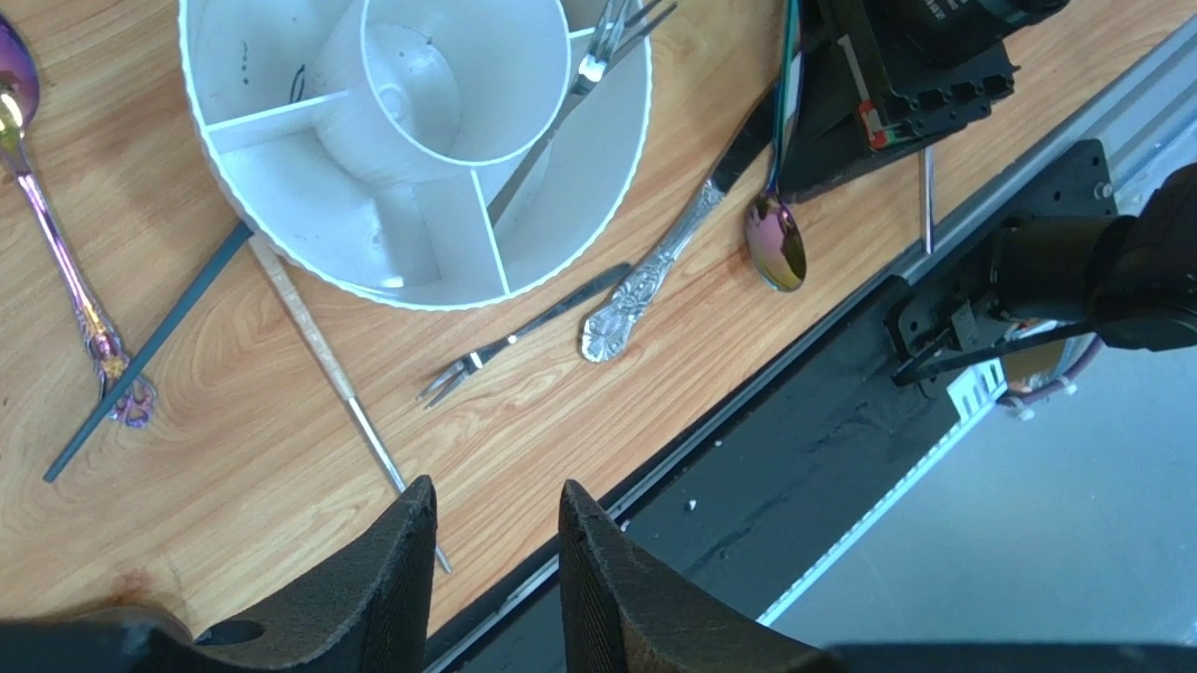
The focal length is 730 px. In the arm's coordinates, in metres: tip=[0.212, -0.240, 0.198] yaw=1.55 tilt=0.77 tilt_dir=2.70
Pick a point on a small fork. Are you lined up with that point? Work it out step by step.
Small fork: pixel (610, 47)
Going straight down, the gripper lands at: (341, 372)
Offset right in the picture ≈ 0.078 m
Offset up in the picture ≈ 0.120 m
Picture right, in the arm's axes = (cos(yaw), sin(yaw)) = (cos(1.55), sin(1.55)) = (0.021, 1.000)
Picture up, in the arm's axes = (-sin(yaw), cos(yaw)) = (-1.000, 0.021)
Move = offset right × picture right + offset up × picture up = 0.078 × (0.021, 1.000) + 0.120 × (-1.000, 0.021) = (-0.118, 0.081) m
Goal = tip + move = (0.212, -0.240) + (-0.118, 0.081) = (0.094, -0.159) m
Distance to move = √((-0.118)² + 0.081²) = 0.143 m
Lined up (within 0.02 m)? 0.143 ≥ 0.02, so no
